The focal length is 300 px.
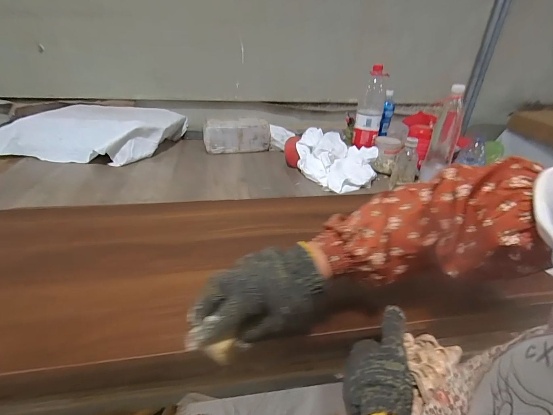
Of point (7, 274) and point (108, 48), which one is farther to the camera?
point (108, 48)

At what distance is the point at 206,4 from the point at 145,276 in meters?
1.176

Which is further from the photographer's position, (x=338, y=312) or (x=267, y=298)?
(x=338, y=312)

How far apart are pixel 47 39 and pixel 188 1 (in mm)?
562

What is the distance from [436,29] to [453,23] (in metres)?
0.071

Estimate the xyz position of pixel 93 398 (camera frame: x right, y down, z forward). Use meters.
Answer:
(-0.234, 0.244, 0.382)

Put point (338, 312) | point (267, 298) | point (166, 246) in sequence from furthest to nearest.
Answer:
point (166, 246), point (338, 312), point (267, 298)

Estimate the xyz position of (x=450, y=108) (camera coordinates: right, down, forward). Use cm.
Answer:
(48.3, -27.4, 82.8)

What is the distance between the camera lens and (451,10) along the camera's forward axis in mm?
1367

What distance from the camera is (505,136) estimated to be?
1485 millimetres

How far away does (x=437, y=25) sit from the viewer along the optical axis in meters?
1.428

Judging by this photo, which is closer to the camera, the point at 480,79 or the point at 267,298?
the point at 267,298

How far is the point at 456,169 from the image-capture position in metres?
0.328

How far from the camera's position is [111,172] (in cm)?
90.0

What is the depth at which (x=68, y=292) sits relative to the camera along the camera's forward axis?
1.291 ft

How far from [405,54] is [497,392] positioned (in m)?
1.643

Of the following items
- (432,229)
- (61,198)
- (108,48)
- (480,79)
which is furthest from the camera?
(480,79)

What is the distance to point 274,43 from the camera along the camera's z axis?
4.692 ft

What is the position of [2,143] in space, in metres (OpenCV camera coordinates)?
(-0.888, -0.207, 0.966)

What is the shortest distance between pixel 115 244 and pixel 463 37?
5.773 ft

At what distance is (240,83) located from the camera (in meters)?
1.328

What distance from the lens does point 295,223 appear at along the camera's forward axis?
56.0 cm

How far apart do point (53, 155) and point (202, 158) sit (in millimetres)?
452
